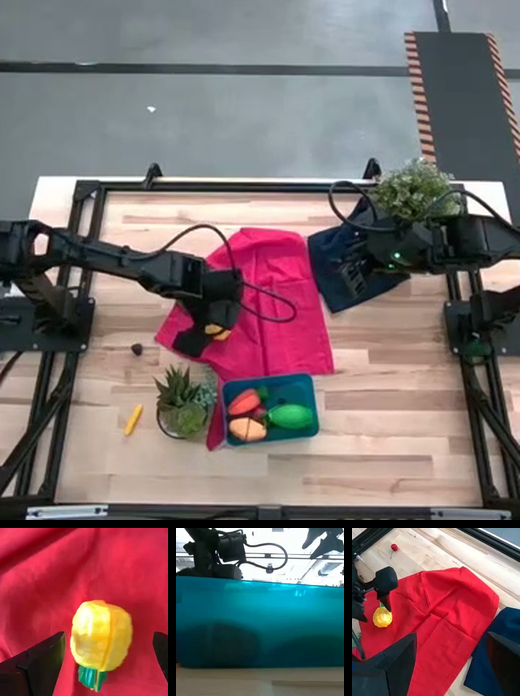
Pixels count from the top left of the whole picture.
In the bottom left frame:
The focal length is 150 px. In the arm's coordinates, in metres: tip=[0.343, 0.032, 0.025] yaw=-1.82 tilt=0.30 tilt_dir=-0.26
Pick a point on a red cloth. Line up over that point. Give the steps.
Red cloth: pixel (18, 583)
Where the gripper would land: (113, 639)
Offset right in the image ≈ -0.077 m
Offset up in the image ≈ 0.042 m
Image right, in the arm's axes = (cos(yaw), sin(yaw)) = (cos(-1.82), sin(-1.82)) = (-0.247, -0.969)
Image up, in the arm's axes = (-sin(yaw), cos(yaw)) = (0.969, -0.247)
Move = offset right · image right + offset up · image up = -0.077 · (-0.247, -0.969) + 0.042 · (0.969, -0.247) = (0.060, 0.064) m
Goal = tip + move = (0.343, 0.032) + (0.060, 0.064) = (0.403, 0.096) m
Distance to move = √(0.060² + 0.064²) = 0.088 m
Lined up already (within 0.02 m)? 0.088 ≥ 0.02, so no
